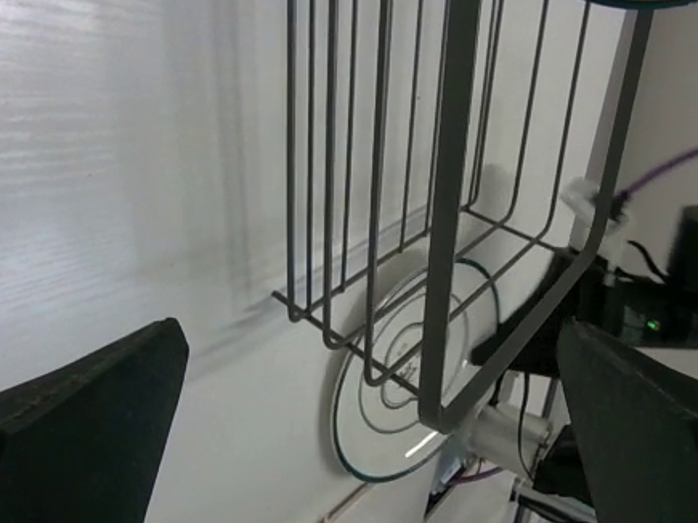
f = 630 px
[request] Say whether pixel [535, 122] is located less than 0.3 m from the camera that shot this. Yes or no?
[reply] No
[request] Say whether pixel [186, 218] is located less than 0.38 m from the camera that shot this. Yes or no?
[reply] Yes
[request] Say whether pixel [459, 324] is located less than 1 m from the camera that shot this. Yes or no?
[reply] Yes
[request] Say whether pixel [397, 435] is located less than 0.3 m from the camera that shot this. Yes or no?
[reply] No
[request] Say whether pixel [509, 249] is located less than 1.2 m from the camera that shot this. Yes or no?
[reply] Yes
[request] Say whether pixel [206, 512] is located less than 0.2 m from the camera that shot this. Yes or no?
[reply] No
